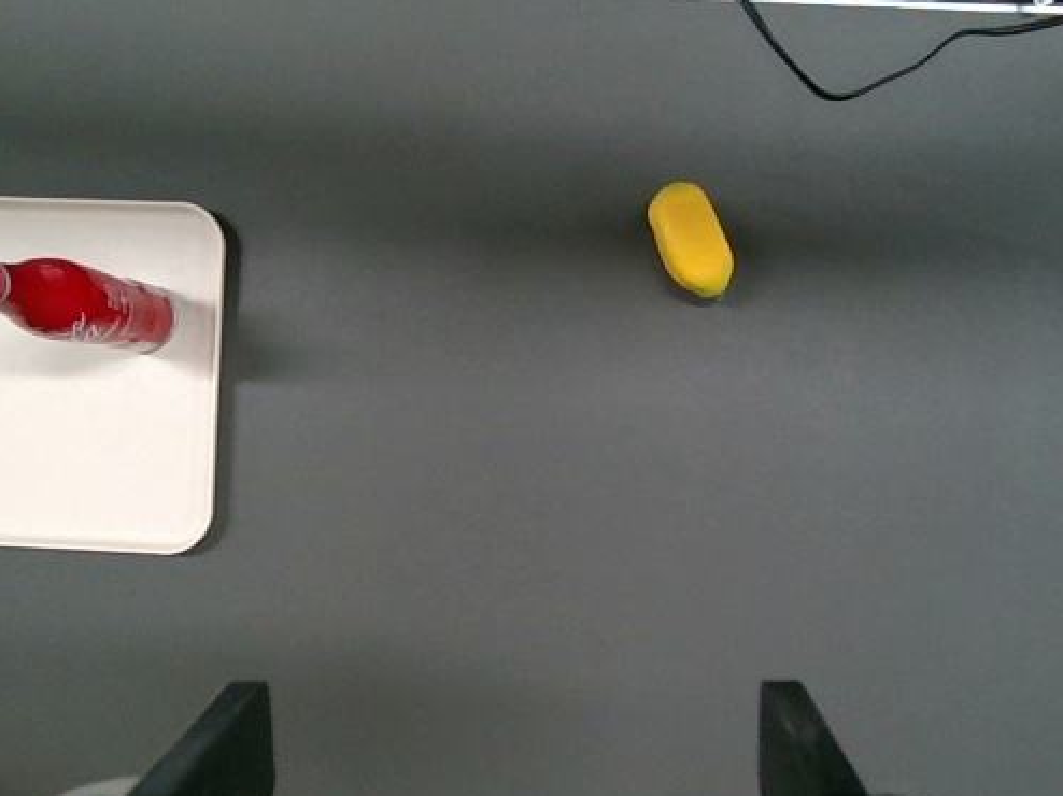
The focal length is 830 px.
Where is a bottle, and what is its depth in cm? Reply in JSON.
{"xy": [54, 297], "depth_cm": 50.3}
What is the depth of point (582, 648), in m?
0.62
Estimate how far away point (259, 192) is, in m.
0.63
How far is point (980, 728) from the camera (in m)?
0.61
